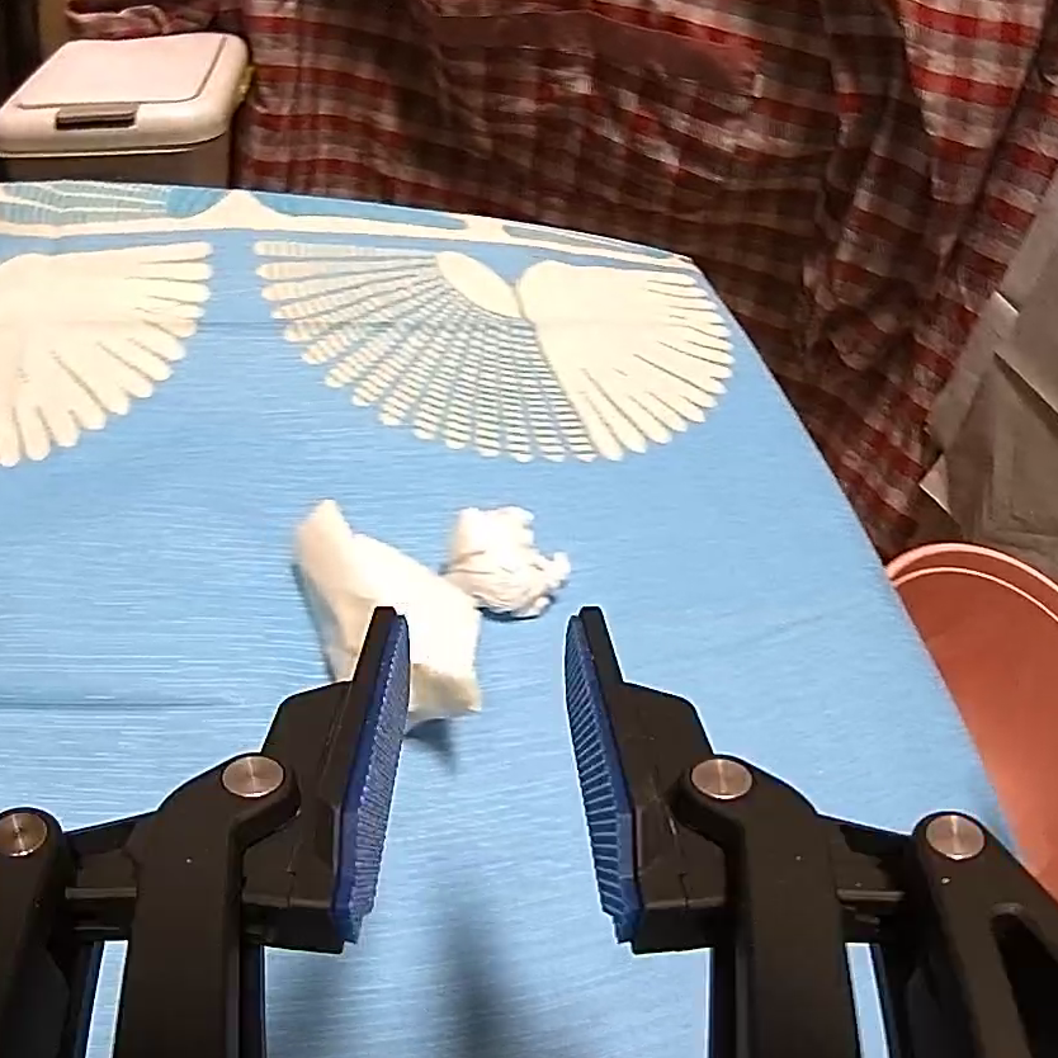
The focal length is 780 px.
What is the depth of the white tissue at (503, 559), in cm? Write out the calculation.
True span ≈ 4.5 cm
Endpoints: (456, 520), (551, 599)
Apparent span = √((551 − 456)² + (599 − 520)²) = 124 px
Distance = focal length × true span / apparent span = 780 × 4.5 / 124 = 28.3 cm
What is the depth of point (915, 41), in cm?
43.8
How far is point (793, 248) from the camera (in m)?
0.657
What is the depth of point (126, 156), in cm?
49.5
